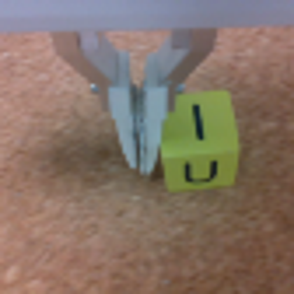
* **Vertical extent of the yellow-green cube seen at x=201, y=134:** 3 cm
